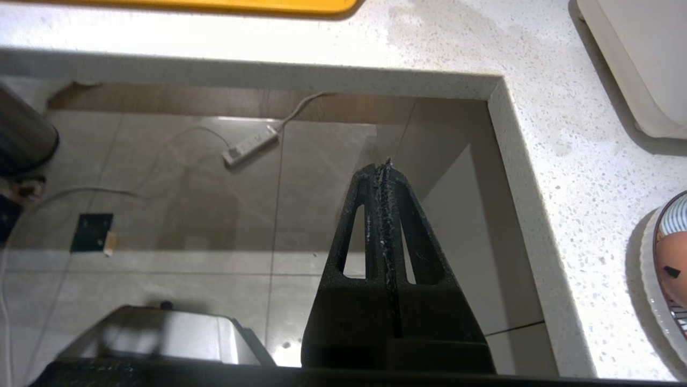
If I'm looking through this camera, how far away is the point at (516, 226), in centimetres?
36.1
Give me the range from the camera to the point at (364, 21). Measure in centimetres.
37.2
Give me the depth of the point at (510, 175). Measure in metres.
0.343
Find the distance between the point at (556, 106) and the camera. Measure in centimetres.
34.3
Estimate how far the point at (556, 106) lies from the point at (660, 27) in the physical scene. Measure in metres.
0.094
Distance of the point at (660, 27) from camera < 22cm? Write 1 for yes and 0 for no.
0
